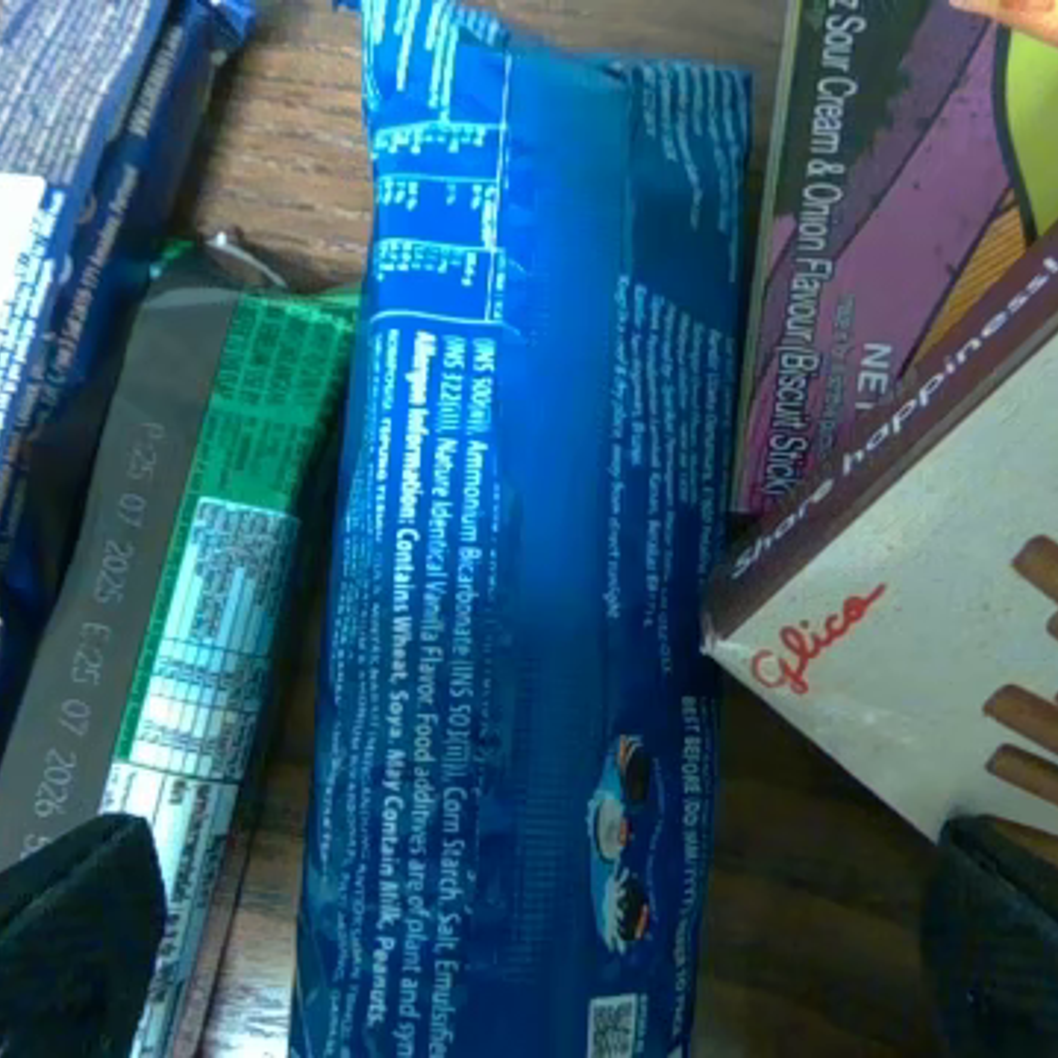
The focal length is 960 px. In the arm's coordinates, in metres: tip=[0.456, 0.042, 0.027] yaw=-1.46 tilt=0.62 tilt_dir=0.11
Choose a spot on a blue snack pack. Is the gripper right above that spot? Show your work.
Blue snack pack: at (515, 706)
Going straight down, the gripper lands at: (525, 868)
Offset right in the image ≈ -0.001 m
Offset up in the image ≈ 0.015 m
Image right, in the arm's axes = (cos(yaw), sin(yaw)) = (cos(-1.46), sin(-1.46)) = (0.111, -0.994)
Image up, in the arm's axes = (-sin(yaw), cos(yaw)) = (0.994, 0.111)
Move = offset right × image right + offset up × image up = -0.001 × (0.111, -0.994) + 0.015 × (0.994, 0.111) = (0.015, 0.003) m
New position = tip + move = (0.456, 0.042) + (0.015, 0.003) = (0.471, 0.045) m
Length of the move = √(0.015² + 0.003²) = 0.015 m
Lined up (within 0.02 m)? 0.015 < 0.02, so yes
